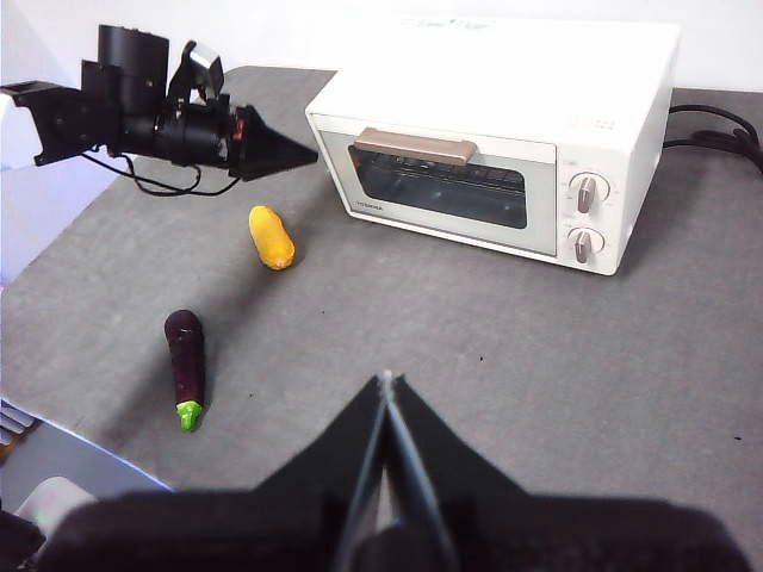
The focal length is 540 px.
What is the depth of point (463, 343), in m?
0.621
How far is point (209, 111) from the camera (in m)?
0.557
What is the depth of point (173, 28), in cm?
117.8
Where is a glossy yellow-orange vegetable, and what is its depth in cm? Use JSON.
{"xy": [271, 238], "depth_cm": 74.5}
